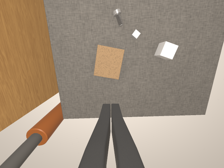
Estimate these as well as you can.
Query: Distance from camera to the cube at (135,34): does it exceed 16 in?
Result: no
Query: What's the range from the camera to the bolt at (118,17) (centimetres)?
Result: about 31.2 cm
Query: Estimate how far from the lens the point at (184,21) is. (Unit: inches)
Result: about 13.2 in
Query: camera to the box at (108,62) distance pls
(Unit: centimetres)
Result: about 34.2 cm
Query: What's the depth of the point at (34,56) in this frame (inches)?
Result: about 21.6 in
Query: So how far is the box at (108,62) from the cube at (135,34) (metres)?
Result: about 0.126 m
